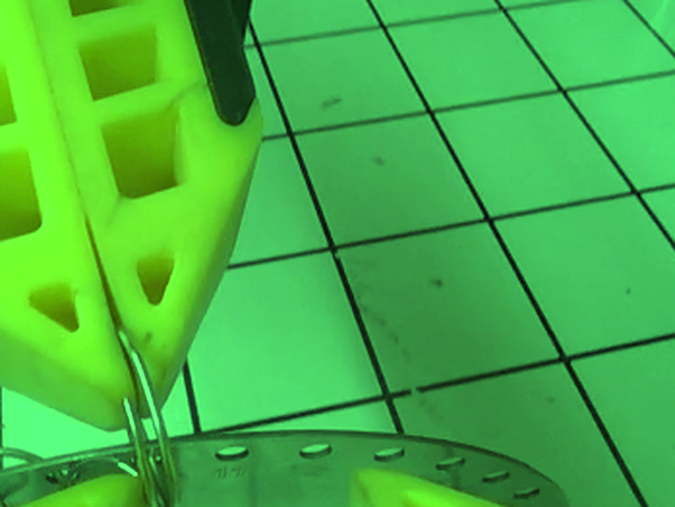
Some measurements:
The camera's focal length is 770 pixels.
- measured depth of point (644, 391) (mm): 425
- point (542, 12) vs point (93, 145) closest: point (93, 145)
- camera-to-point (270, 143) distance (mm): 512
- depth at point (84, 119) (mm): 87
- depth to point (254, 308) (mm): 432
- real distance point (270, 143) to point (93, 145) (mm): 430
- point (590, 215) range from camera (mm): 497
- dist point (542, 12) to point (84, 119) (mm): 599
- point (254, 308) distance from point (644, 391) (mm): 210
